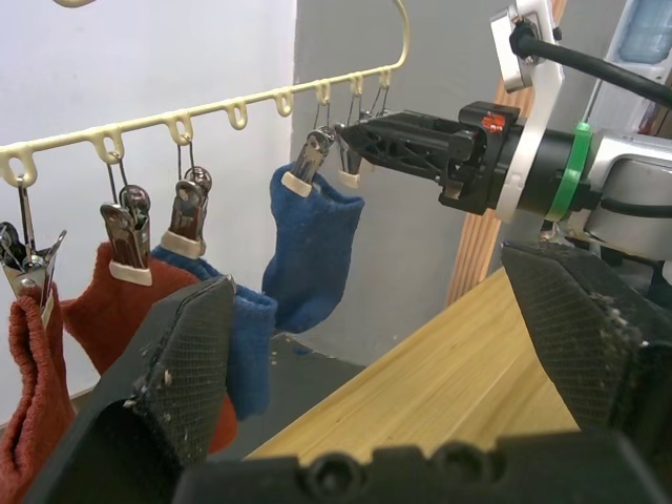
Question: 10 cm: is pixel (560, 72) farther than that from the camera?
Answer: Yes

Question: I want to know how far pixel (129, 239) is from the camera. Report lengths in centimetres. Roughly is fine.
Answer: It's about 17 cm away.

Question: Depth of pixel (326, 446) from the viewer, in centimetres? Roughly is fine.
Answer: Approximately 34 cm.

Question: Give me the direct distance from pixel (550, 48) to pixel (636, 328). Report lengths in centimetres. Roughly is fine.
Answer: The distance is about 16 cm.

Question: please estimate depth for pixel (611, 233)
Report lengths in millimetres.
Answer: Depth: 205 mm.

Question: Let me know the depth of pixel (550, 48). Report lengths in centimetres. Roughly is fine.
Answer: 18 cm or so.

